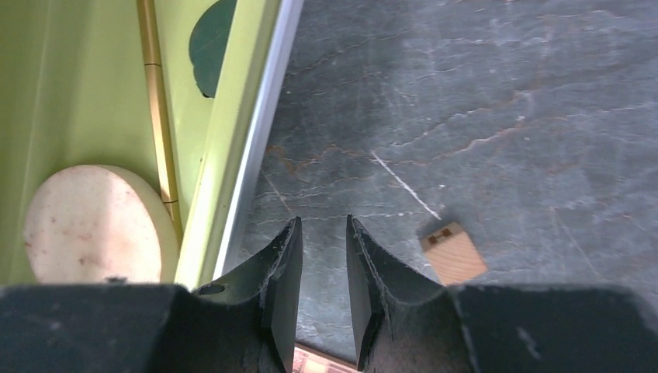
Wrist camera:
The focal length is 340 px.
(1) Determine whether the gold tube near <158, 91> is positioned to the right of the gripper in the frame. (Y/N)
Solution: N
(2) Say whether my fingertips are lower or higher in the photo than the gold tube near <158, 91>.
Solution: lower
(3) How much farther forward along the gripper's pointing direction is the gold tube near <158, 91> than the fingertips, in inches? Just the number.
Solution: 2.8
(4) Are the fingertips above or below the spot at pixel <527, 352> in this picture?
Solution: above
